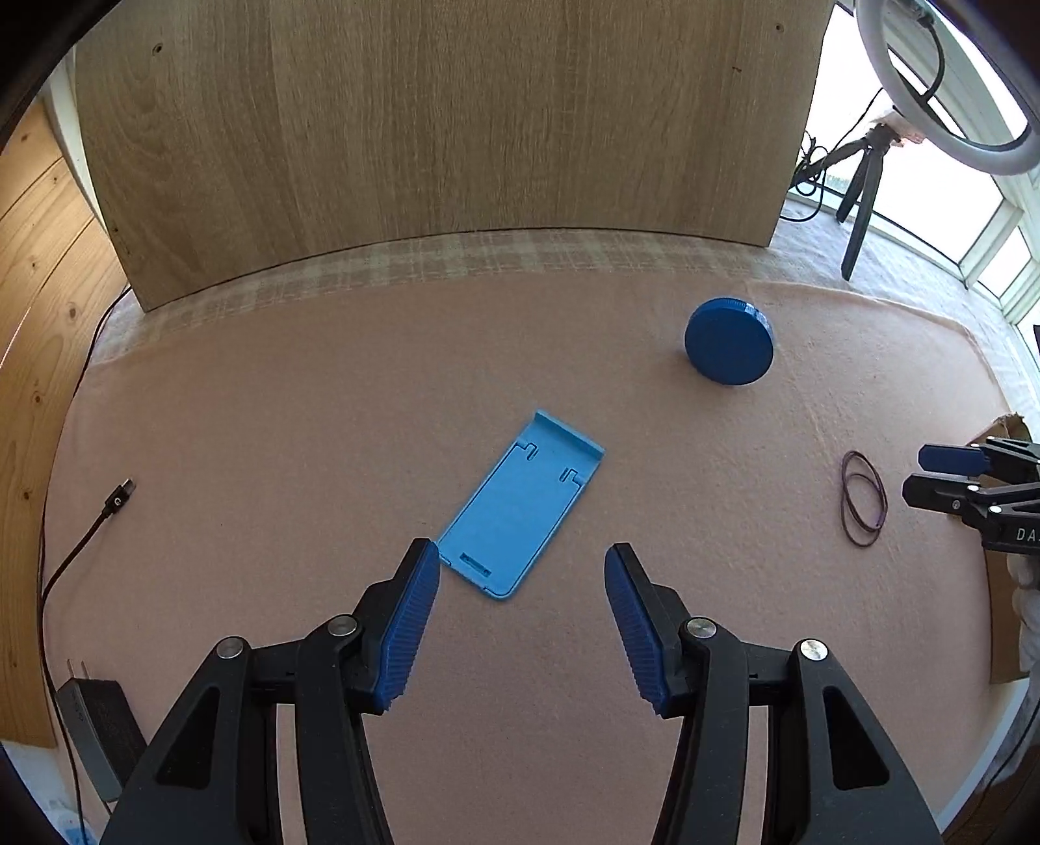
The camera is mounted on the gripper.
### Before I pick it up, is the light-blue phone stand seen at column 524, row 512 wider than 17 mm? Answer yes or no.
Yes

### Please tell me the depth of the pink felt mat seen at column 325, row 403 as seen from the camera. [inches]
7.2

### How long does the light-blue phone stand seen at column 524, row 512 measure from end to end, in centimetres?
7.9

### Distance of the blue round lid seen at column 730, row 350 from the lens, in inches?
7.3

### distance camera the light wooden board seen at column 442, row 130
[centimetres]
18.4

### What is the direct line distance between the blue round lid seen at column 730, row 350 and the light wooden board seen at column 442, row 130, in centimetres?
21.0

